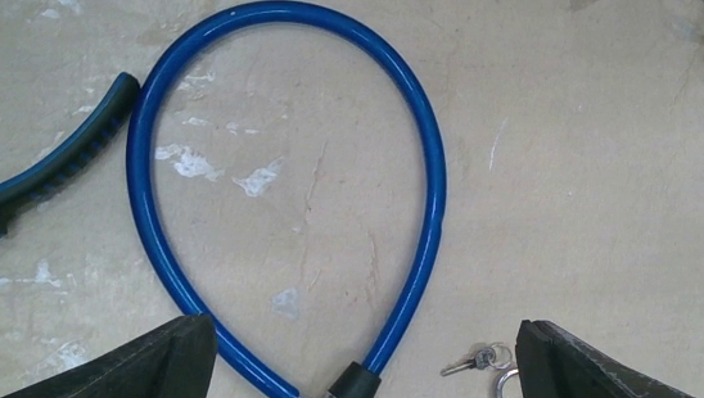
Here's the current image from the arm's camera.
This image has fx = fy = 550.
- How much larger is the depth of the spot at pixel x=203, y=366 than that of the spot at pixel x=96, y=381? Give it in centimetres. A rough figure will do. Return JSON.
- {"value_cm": 5}
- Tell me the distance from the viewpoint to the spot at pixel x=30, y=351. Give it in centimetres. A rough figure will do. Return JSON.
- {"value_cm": 28}
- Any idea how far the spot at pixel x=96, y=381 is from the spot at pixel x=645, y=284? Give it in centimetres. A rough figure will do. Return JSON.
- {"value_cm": 35}
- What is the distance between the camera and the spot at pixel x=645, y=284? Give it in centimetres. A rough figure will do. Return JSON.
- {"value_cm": 35}
